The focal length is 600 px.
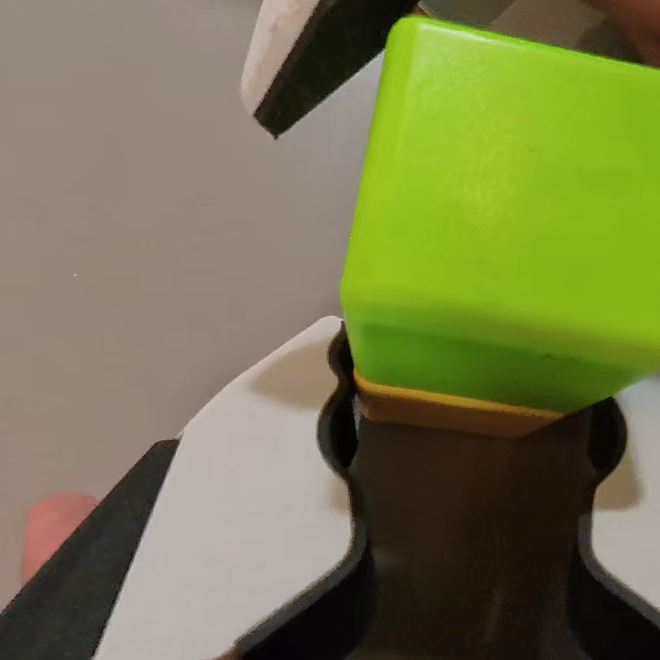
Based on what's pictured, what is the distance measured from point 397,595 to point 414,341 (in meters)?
0.085

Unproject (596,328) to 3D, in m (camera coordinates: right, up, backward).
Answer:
(0.031, 0.000, -0.065)

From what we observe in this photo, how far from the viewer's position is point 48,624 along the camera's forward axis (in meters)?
0.073

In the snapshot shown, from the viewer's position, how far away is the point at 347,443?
0.107m

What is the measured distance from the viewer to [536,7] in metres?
0.178

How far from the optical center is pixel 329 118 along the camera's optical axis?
6.77 inches

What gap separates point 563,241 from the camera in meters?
0.068

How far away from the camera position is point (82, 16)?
0.185 m

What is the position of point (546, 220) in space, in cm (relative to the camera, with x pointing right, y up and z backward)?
(2.6, 1.3, -6.9)

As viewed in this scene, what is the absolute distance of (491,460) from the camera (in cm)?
14.2

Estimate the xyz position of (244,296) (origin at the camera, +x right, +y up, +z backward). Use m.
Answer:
(-0.018, 0.007, -0.159)

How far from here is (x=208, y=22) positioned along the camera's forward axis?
0.183 metres

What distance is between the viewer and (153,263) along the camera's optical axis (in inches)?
6.44
